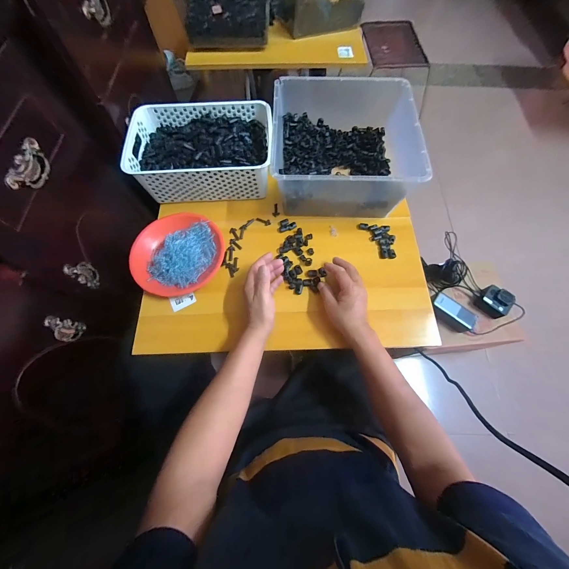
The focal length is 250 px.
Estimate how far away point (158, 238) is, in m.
0.52
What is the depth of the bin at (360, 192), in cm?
57.8
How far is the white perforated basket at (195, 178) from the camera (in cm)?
60.1
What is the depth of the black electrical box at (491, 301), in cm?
77.6
